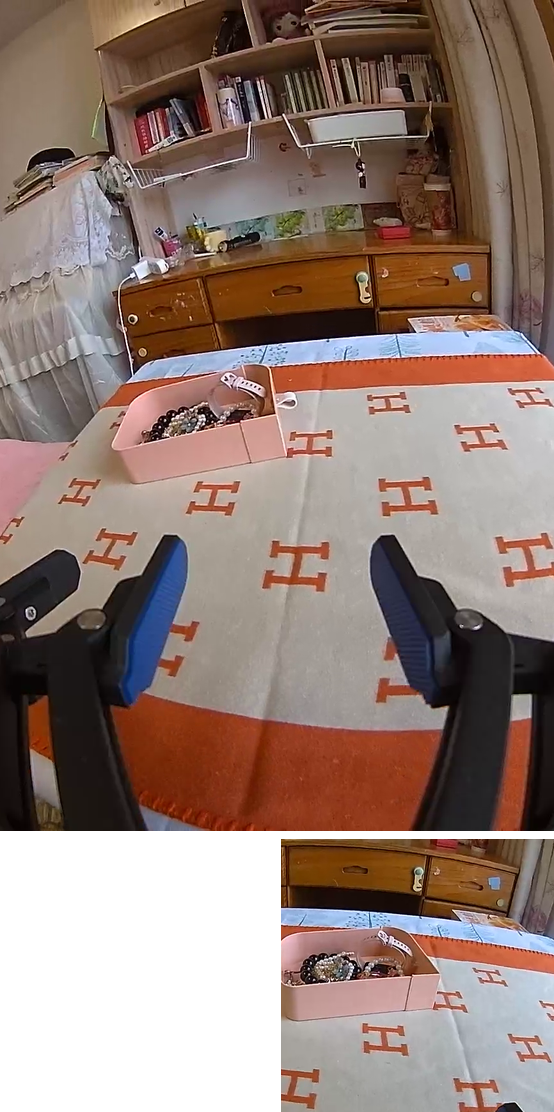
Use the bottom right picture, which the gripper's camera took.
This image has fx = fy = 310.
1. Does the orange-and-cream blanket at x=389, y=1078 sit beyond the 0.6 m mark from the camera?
no
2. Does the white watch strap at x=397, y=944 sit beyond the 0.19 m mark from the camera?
yes
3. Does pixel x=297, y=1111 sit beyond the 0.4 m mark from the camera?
no
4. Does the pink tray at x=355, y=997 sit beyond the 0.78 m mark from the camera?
no
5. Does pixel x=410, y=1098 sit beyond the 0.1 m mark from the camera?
yes
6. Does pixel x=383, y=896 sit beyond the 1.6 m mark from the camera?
no
